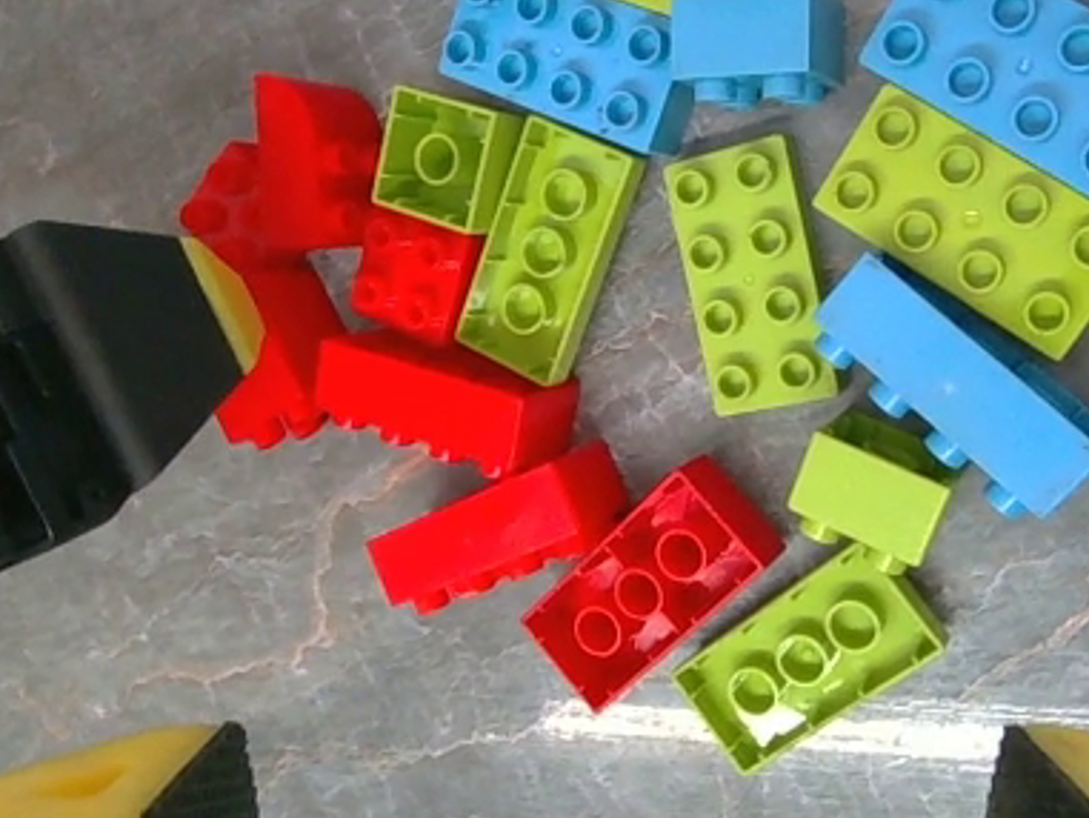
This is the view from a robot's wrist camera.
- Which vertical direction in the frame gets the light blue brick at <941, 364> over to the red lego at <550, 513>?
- down
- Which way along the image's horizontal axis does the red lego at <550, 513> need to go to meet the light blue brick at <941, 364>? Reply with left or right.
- right
